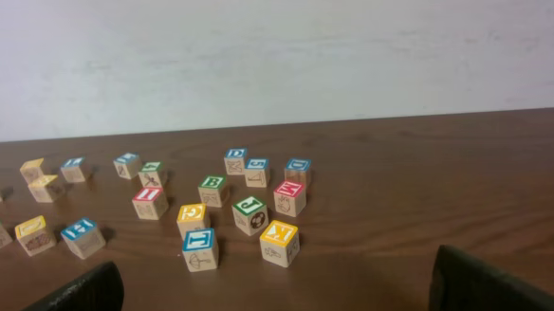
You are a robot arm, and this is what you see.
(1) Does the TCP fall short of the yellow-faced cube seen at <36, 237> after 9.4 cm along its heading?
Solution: Yes
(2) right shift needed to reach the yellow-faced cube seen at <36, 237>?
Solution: No
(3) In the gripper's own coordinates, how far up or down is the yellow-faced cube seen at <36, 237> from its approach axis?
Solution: Down 15.1 cm
